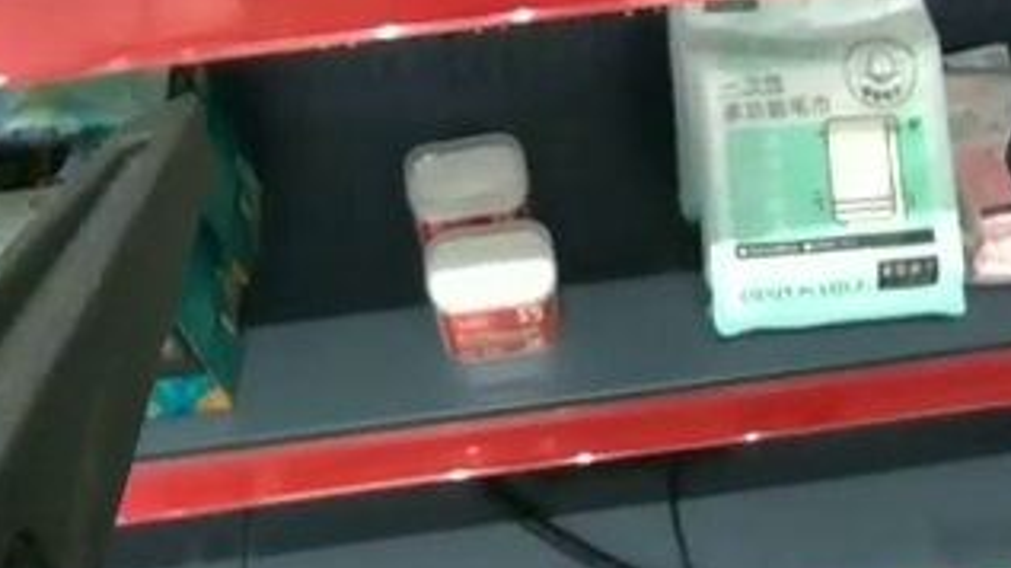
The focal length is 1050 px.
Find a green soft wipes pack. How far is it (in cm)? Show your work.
Pixel: (805, 65)
Edge pixels: (691, 173), (948, 145)
Size in pixels = √((948 - 691)² + (173 - 145)²) = 259 px
Actual size ≈ 17.6 cm
Depth = focal length × actual size / size in pixels = 1050 × 17.6 / 259 = 71.4 cm
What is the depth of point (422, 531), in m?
0.96
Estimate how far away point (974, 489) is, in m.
1.01
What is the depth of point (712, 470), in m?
1.01
